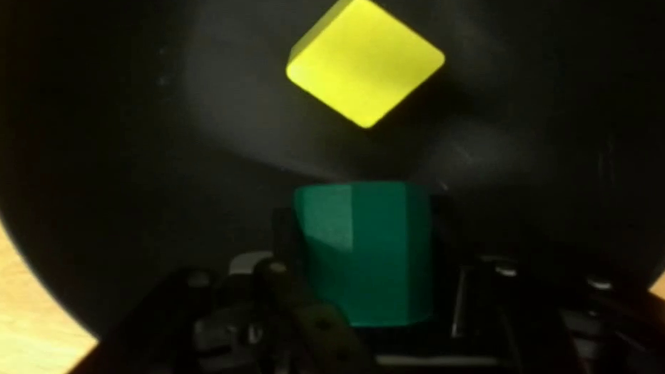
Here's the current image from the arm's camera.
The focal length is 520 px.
the green block grip opening	3.2 cm.
viewer distance to the green block	13.2 cm.
